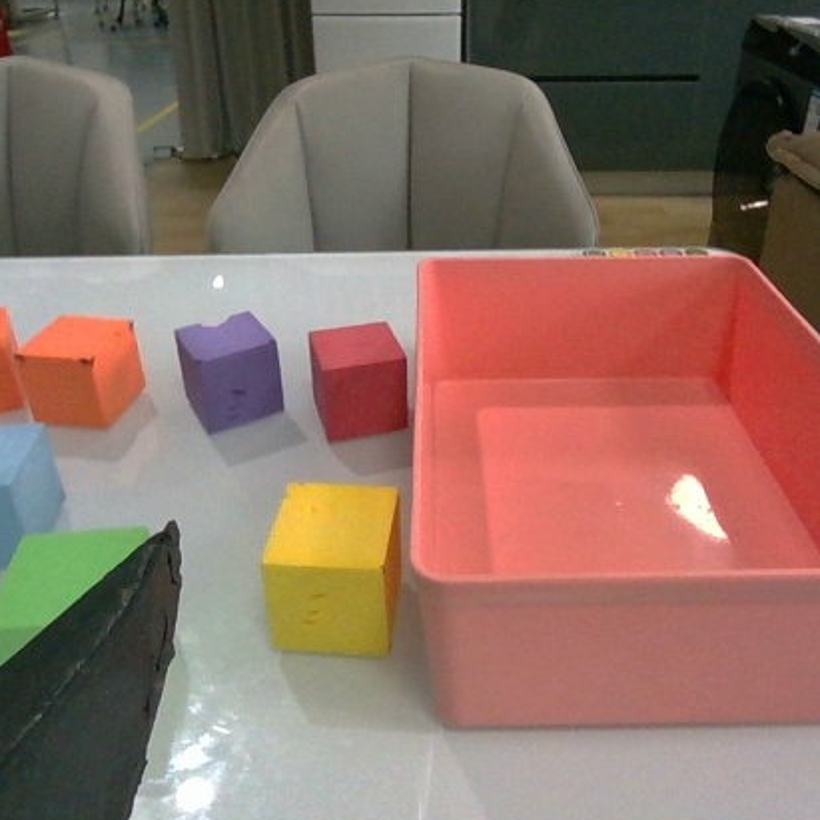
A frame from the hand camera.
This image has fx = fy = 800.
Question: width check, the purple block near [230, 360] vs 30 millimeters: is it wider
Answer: Yes

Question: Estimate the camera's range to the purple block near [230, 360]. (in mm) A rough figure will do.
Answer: Close to 560 millimeters.

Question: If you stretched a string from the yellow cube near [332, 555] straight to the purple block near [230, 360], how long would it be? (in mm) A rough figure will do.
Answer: It comes to 221 millimeters.

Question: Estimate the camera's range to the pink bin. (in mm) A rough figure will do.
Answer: 553 millimeters, roughly.

